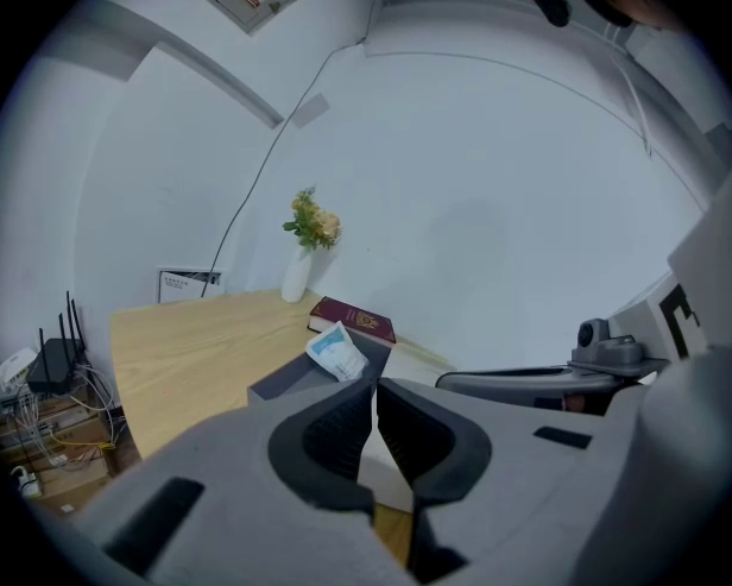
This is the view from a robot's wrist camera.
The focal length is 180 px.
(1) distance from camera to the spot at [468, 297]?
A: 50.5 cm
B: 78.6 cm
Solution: A
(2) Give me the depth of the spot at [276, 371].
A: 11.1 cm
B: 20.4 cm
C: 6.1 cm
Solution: B
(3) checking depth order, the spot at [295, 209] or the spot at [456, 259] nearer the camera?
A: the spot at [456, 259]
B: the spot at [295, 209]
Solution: B
